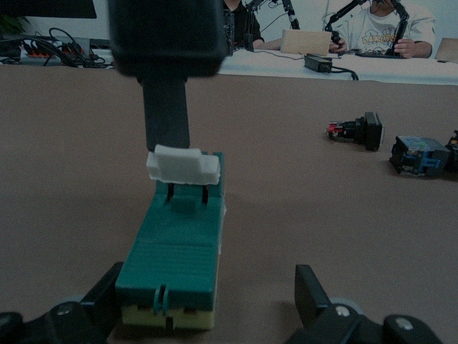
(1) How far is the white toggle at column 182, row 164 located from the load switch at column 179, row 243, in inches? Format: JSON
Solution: {"value_in": 1.6}
